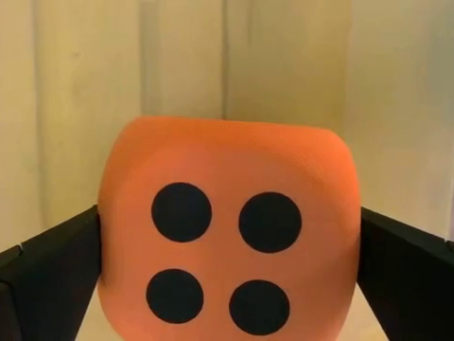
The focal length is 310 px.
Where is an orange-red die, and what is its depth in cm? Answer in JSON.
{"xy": [231, 197], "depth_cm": 8.6}
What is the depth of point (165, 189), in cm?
8.6
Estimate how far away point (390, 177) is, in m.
0.17
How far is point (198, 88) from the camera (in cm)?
16.5
